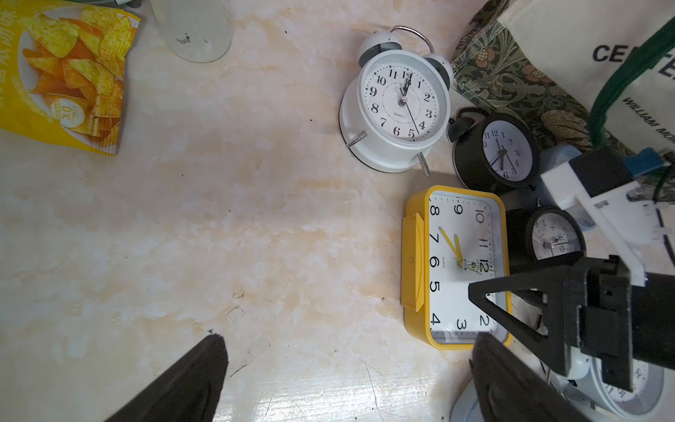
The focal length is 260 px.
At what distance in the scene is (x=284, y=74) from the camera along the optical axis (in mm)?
285

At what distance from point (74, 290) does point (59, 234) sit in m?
0.046

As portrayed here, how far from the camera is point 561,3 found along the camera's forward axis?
7.90 inches

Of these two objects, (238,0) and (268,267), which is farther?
(238,0)

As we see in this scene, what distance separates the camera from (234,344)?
0.234m

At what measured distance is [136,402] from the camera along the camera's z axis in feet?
0.228

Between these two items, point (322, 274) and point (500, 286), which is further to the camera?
point (322, 274)

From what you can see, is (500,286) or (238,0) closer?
(500,286)

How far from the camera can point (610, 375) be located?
15.5 centimetres

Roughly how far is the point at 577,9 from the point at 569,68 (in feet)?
0.180

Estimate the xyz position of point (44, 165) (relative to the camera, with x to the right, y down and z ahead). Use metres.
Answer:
(-0.250, -0.037, 0.227)

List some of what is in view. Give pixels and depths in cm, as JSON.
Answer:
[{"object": "small black clock", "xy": [553, 239], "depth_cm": 28.6}]

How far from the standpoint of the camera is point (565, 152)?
0.301 metres

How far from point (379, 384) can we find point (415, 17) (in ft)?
1.375

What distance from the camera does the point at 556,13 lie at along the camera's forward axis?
20.8 cm

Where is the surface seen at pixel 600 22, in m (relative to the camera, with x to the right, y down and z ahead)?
(0.214, -0.144, 0.199)

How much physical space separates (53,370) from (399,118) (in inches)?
13.70

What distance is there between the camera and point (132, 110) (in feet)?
0.811
